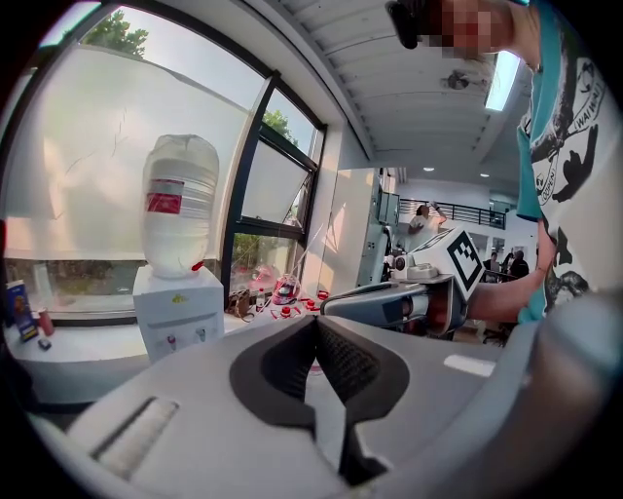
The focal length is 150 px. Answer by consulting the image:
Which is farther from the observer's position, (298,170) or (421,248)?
(298,170)

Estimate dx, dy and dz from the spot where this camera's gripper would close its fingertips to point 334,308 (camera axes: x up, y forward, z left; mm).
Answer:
(-4, 21, -12)

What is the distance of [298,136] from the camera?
1.451 m

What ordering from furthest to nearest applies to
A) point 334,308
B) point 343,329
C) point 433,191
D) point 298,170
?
1. point 433,191
2. point 298,170
3. point 334,308
4. point 343,329

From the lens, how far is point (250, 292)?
1184mm

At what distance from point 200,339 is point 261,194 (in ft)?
3.679

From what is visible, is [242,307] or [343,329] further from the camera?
[242,307]

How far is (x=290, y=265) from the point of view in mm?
1806

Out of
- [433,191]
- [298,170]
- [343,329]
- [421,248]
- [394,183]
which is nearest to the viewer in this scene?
[343,329]

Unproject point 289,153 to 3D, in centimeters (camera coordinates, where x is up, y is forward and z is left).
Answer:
(89.8, 126.2, 22.7)

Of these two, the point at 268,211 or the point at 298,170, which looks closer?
the point at 268,211

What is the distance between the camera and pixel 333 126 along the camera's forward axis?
1544mm

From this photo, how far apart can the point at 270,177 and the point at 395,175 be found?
6203mm

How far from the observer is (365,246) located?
4.477ft

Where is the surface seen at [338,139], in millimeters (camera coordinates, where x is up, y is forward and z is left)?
(1273, 1505, -296)

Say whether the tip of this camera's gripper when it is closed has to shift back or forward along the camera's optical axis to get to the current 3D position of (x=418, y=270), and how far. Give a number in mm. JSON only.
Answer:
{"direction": "forward", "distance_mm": 34}

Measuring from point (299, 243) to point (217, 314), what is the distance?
1324 millimetres

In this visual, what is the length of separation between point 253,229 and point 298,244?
687 millimetres

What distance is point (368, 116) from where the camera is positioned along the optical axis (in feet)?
5.151

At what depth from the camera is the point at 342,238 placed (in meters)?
1.467

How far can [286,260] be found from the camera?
1.833 meters

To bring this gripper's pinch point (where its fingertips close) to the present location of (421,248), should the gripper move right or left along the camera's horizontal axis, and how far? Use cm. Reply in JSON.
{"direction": "right", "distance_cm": 13.4}

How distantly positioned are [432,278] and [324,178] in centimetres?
168.0

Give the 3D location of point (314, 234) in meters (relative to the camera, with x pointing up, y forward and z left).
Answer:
(0.142, 1.646, -0.018)

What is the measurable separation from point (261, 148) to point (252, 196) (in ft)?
1.388

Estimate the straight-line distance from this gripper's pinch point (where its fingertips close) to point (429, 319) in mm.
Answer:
125

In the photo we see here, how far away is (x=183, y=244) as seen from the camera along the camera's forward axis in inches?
14.22
